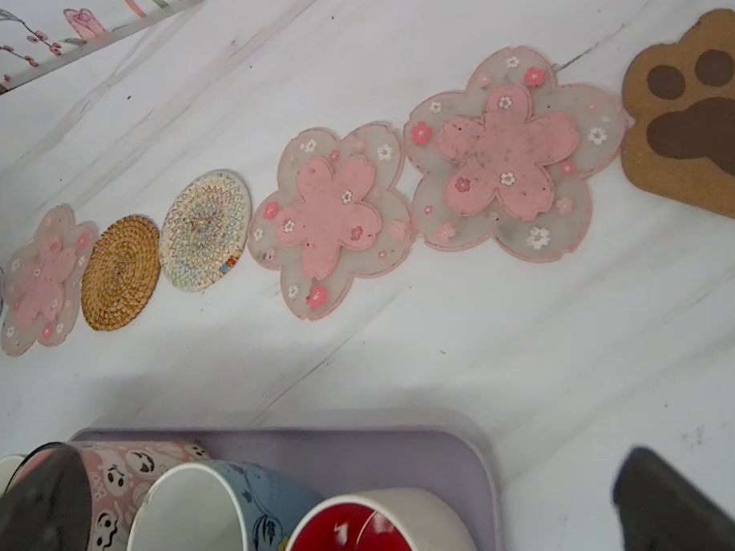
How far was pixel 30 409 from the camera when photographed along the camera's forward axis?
543 millimetres

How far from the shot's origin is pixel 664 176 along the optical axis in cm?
32.4

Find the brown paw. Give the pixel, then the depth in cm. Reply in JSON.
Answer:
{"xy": [733, 114], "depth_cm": 31.2}

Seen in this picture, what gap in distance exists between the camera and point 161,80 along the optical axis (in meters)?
0.579

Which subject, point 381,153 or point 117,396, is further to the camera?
point 117,396

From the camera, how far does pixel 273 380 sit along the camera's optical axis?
42.4 centimetres

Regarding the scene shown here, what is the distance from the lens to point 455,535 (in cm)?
31.4

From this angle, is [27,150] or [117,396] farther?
[27,150]

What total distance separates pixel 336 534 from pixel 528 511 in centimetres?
10.7

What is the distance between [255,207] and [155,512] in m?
0.236

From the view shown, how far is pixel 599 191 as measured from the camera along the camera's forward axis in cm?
34.3

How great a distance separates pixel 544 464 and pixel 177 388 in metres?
0.292

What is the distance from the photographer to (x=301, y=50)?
0.490m

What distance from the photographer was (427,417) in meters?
0.365

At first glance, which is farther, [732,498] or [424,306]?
[424,306]

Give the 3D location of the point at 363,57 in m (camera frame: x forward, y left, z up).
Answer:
(0.454, 0.004, 0.183)

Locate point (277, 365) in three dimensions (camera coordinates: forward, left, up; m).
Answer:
(0.425, 0.070, -0.060)
